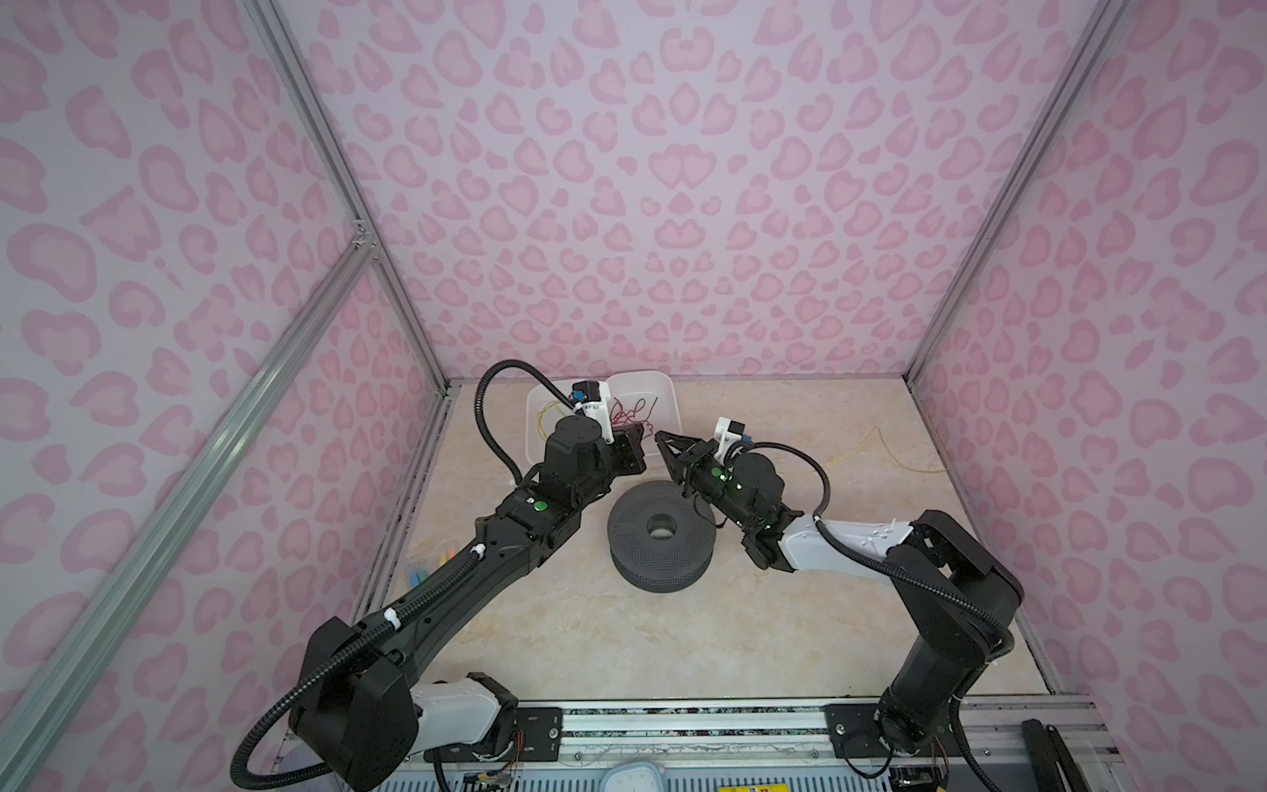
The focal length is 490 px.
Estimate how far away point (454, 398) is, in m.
1.221
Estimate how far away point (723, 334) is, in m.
1.171
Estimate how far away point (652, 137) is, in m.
0.852
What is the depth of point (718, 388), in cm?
121.2
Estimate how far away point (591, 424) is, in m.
0.607
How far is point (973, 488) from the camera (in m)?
1.062
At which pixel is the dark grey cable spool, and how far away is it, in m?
(670, 557), 0.863 m
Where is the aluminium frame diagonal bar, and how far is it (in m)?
(233, 433), 0.628 m
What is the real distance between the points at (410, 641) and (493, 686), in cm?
29.1
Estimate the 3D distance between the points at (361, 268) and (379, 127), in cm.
23.5
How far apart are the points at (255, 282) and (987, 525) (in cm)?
136.0
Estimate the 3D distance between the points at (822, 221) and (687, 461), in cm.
57.9
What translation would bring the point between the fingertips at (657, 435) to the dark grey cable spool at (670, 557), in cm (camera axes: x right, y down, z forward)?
2.2, 21.4, 4.1
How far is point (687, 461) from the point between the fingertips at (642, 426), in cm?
10.3
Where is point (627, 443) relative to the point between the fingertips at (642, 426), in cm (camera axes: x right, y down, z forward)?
-1.9, 2.2, -10.6
